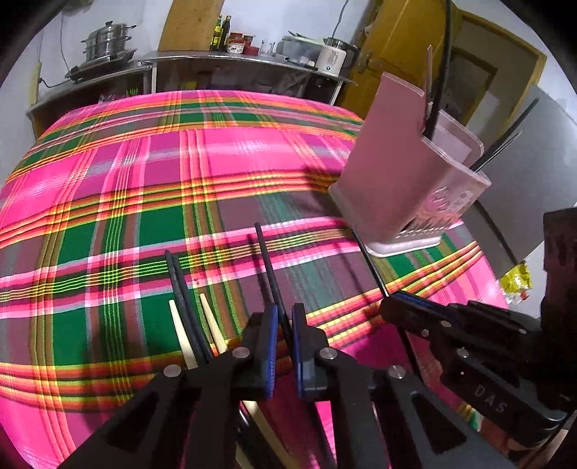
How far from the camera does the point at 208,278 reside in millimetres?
138

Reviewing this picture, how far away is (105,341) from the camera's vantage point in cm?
9.2

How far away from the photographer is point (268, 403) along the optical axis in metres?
0.103

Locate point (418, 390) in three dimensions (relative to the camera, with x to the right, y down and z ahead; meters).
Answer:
(0.044, 0.046, 0.053)

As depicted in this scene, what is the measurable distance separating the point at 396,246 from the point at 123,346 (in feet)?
0.761

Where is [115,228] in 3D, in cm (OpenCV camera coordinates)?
(-13.3, -1.9, 13.5)

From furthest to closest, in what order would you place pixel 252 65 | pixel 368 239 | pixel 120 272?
pixel 252 65, pixel 368 239, pixel 120 272

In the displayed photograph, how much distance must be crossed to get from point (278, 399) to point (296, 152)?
0.258 metres

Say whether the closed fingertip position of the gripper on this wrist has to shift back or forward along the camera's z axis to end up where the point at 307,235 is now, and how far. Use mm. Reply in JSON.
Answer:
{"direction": "forward", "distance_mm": 49}

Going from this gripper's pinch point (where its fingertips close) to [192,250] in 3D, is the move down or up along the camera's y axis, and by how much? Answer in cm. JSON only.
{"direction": "up", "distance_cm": 3.6}

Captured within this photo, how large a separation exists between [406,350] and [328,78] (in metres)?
1.577

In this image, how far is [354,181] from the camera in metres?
0.197

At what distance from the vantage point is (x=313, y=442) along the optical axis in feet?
0.308

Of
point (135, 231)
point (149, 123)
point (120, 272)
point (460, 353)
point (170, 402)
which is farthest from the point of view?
point (149, 123)

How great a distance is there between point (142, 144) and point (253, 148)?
0.136m

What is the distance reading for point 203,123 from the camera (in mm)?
249

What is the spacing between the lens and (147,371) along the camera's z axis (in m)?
0.093

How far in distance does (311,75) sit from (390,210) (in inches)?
59.71

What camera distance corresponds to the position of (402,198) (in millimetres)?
150

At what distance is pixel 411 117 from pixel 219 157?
185 millimetres

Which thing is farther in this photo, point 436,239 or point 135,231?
point 436,239

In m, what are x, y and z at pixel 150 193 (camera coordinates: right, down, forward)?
(-0.118, -0.051, 0.162)

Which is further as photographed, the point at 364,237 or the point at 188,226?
the point at 364,237

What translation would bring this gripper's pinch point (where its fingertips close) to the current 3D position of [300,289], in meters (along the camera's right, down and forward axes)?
(0.010, -0.009, 0.021)

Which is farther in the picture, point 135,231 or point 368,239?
point 368,239

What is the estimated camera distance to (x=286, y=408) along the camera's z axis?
0.104 m

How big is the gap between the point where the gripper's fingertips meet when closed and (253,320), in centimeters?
2.9
